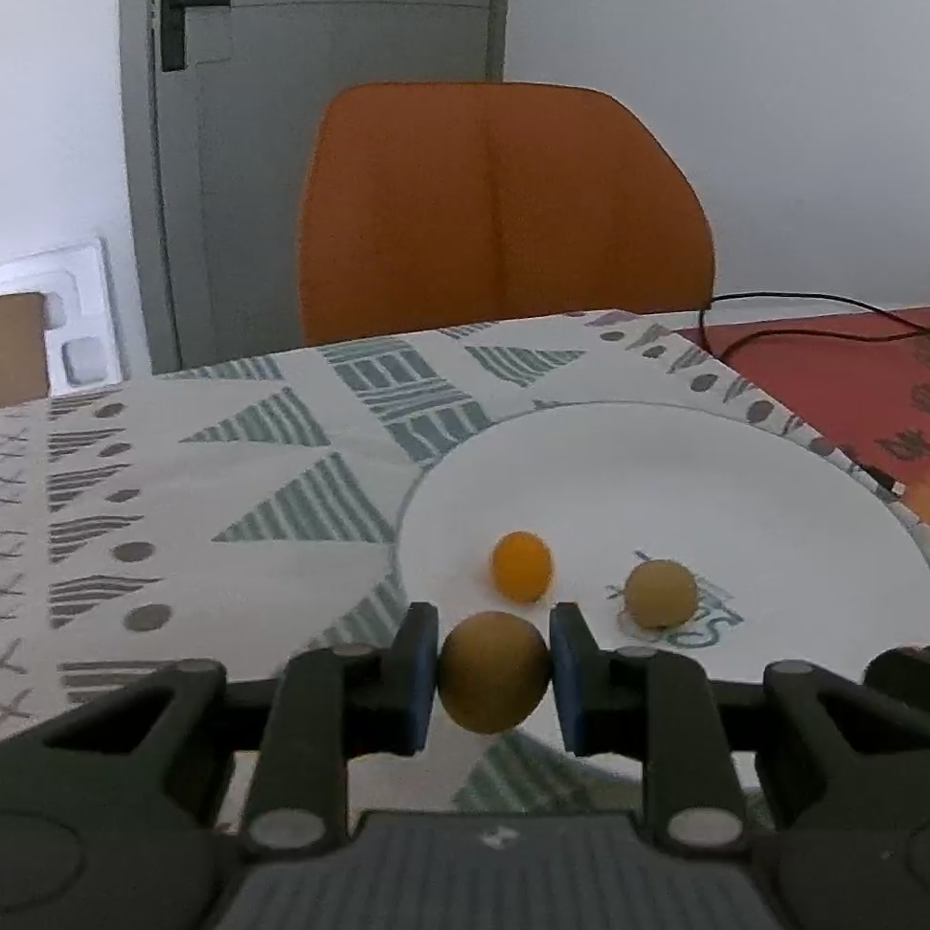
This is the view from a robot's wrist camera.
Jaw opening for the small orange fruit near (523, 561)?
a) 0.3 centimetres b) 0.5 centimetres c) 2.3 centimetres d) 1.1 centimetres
c
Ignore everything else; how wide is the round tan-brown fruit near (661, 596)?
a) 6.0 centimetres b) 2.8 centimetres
b
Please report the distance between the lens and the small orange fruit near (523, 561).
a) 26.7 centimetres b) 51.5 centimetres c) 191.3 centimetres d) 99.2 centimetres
a
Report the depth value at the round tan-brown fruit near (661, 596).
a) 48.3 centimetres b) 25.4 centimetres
b
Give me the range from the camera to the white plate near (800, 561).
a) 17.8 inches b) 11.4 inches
b
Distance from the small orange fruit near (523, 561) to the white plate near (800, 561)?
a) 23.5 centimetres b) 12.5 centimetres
b
